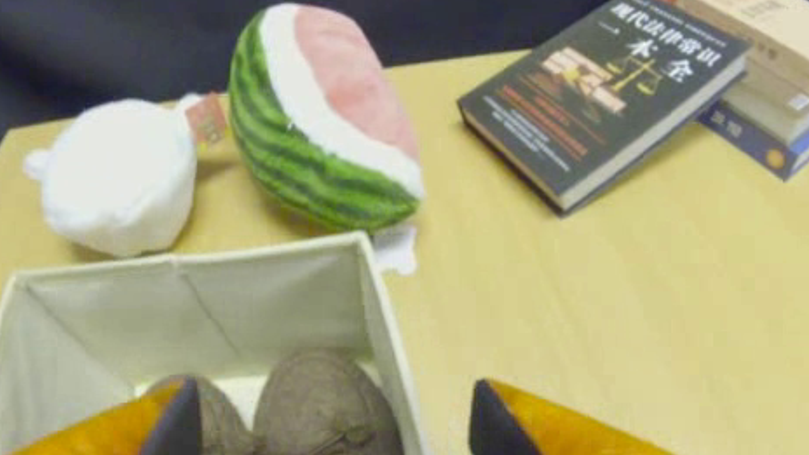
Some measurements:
Which way, left or right, should the storage box @ (x=107, y=326) be dragged across the image to reach the plush watermelon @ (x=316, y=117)?
right

In this photo, with respect to the plush watermelon, does the dark book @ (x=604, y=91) appear left or right?
right

Is the plush watermelon too wide to fit between gripper fingers that open to 32 centimetres? Yes or no?
no

If the dark book is the reference, is the storage box @ (x=107, y=326) closer to the camera or farther away?
closer

Please state whether the storage box @ (x=107, y=326) is down or up from the dark book in the image frame.
down

can you tell me if the storage box @ (x=107, y=326) is down or up from the plush watermelon in the picture?
down

